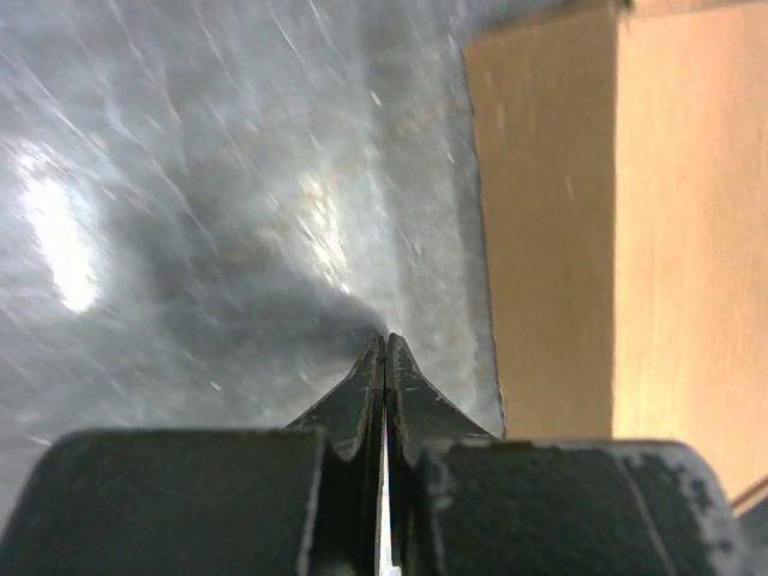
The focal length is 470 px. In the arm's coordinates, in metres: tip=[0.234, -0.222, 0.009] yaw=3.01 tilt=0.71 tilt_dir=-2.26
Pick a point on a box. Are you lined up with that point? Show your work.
Box: pixel (622, 114)
Going straight down, the gripper lands at: (378, 345)
Error right in the picture ≈ 0.034 m
Error up in the picture ≈ 0.068 m
Picture right, in the arm's axes = (cos(yaw), sin(yaw)) = (cos(3.01), sin(3.01)) = (-0.991, 0.131)
Picture up, in the arm's axes = (-sin(yaw), cos(yaw)) = (-0.131, -0.991)
Move = error right * picture right + error up * picture up = 0.034 * (-0.991, 0.131) + 0.068 * (-0.131, -0.991) = (-0.043, -0.063) m
New position = tip + move = (0.234, -0.222) + (-0.043, -0.063) = (0.191, -0.285) m
Distance to move = sqrt((-0.043)^2 + (-0.063)^2) = 0.076 m
Lined up (within 0.02 m)? 0.076 >= 0.02, so no
